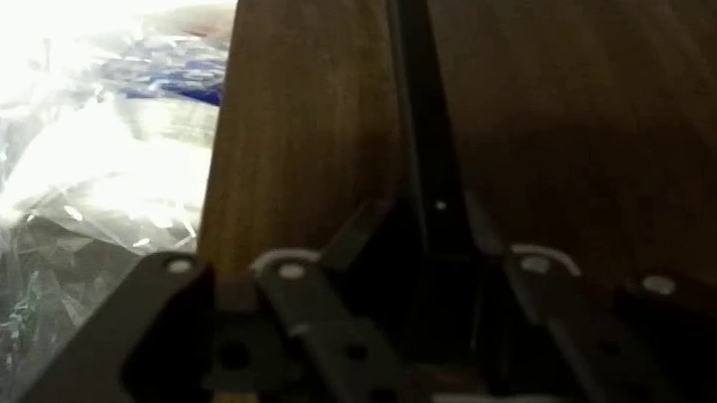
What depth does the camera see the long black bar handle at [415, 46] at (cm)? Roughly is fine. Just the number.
18
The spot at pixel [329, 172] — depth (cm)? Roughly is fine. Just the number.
19
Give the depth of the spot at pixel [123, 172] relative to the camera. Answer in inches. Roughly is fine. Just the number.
9
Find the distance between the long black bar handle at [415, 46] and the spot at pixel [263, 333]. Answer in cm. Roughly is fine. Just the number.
9
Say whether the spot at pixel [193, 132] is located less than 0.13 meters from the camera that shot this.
No
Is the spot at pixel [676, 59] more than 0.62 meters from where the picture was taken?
No
